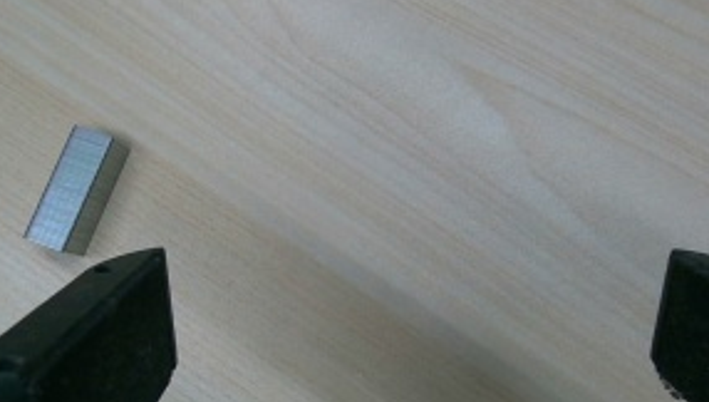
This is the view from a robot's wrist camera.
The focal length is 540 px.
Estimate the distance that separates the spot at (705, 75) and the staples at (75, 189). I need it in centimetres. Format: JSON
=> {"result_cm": 17.7}
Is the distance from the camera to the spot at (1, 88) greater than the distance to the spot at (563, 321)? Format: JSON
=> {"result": true}
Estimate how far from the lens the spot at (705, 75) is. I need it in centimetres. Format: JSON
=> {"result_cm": 15.1}
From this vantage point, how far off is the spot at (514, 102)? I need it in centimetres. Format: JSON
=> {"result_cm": 15.4}
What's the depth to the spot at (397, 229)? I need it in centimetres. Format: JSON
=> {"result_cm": 14.8}
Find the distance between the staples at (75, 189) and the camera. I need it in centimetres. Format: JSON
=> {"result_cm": 14.7}
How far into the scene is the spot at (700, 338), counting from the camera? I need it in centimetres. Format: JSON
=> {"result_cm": 7.8}
